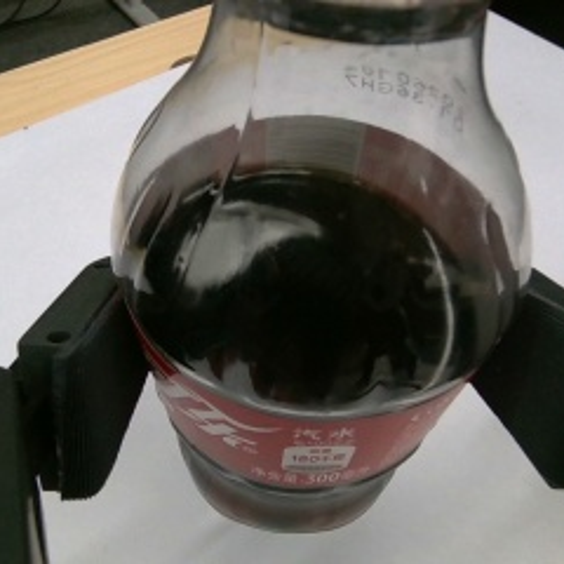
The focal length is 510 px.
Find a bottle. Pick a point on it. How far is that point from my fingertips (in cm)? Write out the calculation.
Where the fingertips would meet: at (313, 291), depth ≈ 11.2 cm
Bottle: at (320, 240), depth ≈ 6.6 cm
Ahead = object depth - fingertip depth = 6.6 - 11.2 = -4.6 cm
Right of the fingertips ≈ -0.3 cm
Down from the fingertips ≈ -0.7 cm
Straight-line distance = √(ahead² + right² + down²) = √((-4.6)² + (-0.3)² + (-0.7)²) = 4.7 cm
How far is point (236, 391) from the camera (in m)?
0.071
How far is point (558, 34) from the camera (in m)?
0.460
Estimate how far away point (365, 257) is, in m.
0.066
